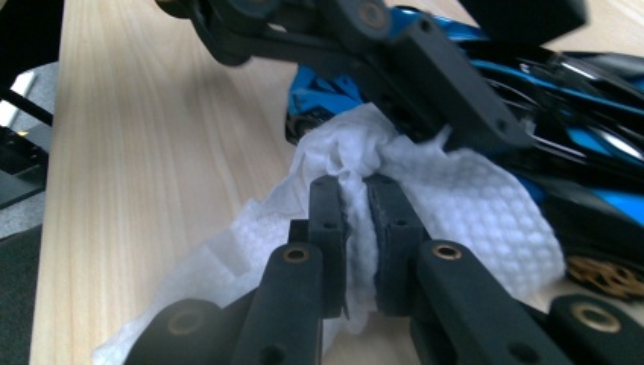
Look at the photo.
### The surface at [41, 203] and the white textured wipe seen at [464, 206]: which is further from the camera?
the surface at [41, 203]

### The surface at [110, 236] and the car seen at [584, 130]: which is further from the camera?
the surface at [110, 236]

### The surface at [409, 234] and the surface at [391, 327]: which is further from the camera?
the surface at [391, 327]

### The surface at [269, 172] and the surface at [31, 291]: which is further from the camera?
the surface at [31, 291]

